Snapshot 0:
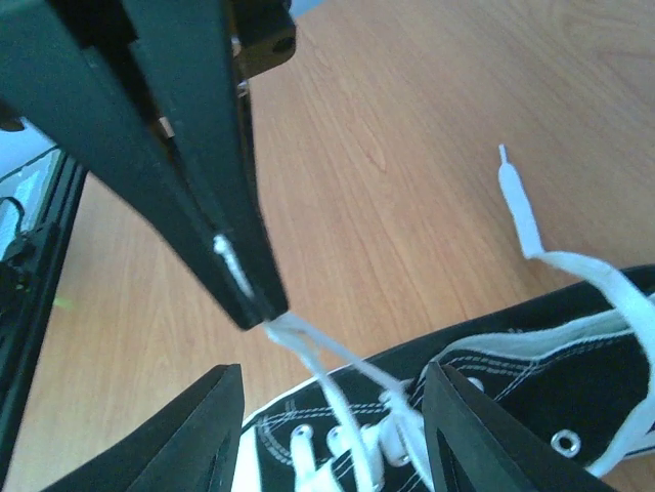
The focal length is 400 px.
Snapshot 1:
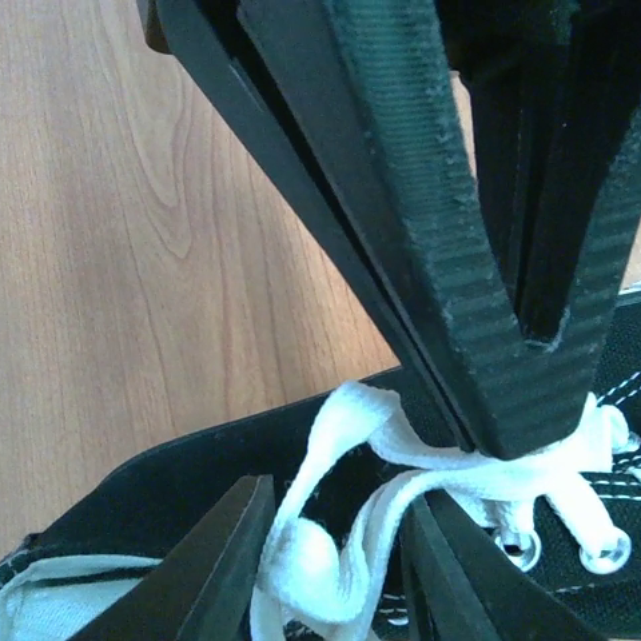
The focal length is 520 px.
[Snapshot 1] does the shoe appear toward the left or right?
right

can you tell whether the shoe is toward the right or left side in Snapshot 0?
right

